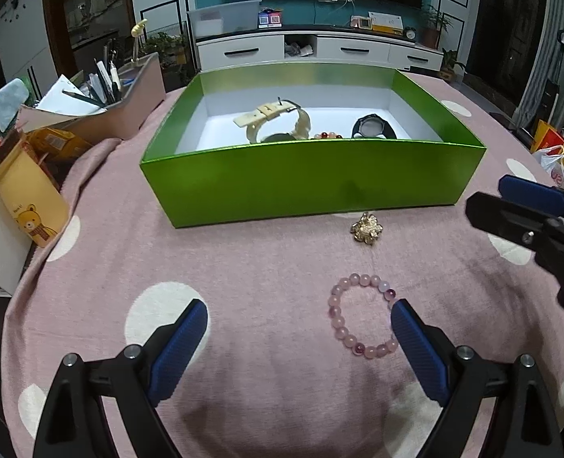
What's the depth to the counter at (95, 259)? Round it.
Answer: 19cm.
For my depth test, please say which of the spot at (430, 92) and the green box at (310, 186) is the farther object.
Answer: The spot at (430, 92).
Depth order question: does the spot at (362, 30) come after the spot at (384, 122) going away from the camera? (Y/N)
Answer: Y.
